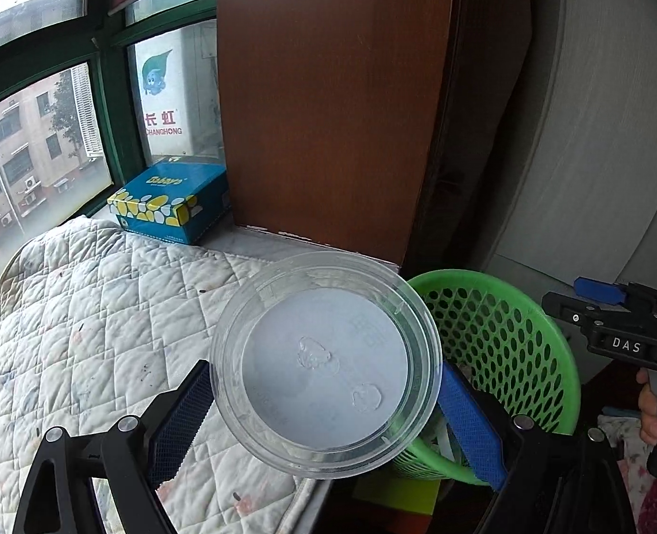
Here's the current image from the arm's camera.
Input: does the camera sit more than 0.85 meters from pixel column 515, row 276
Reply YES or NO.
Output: NO
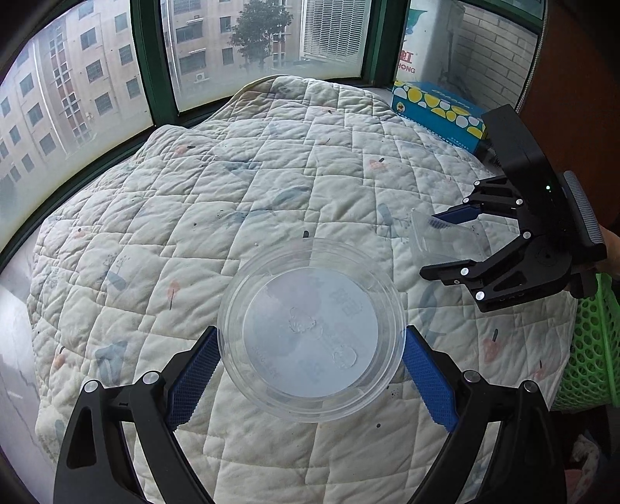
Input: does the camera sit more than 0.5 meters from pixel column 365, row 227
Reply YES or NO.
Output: NO
